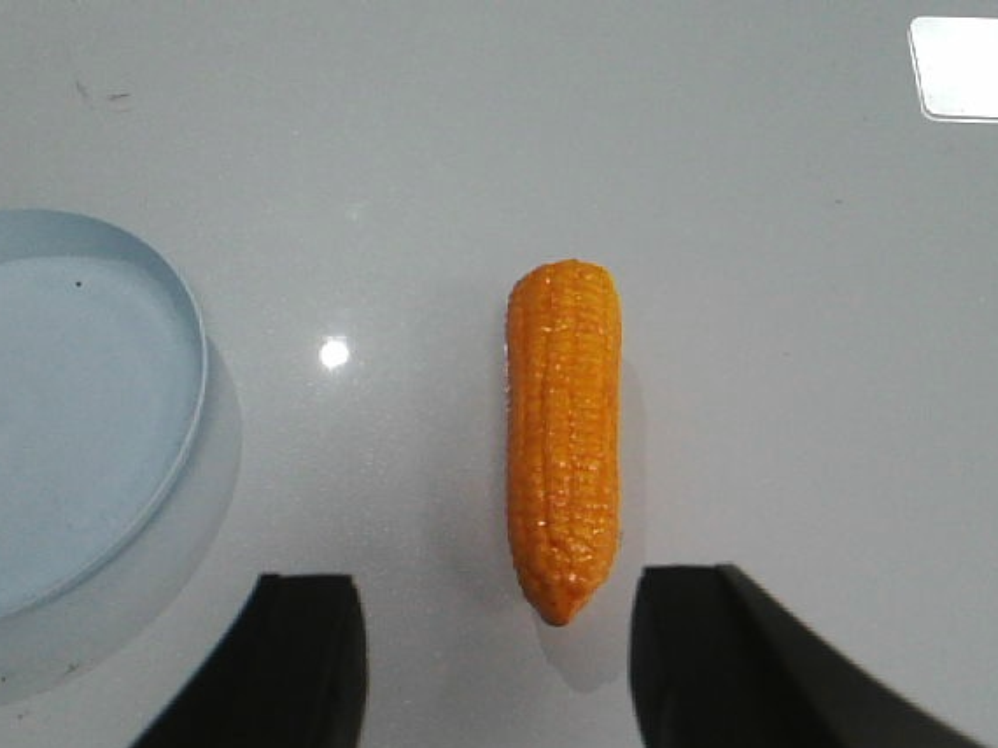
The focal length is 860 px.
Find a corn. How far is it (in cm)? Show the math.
Location: (564, 310)
Opposite edges: (563, 261), (563, 624)
Span in pixels = 624 − 261 = 363 px
Real span ≈ 13.3 cm
Depth = focal length × real span / span in pixels = 860 × 13.3 / 363 = 31.5 cm
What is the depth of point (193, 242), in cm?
39.4
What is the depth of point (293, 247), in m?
0.391
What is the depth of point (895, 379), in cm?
34.7
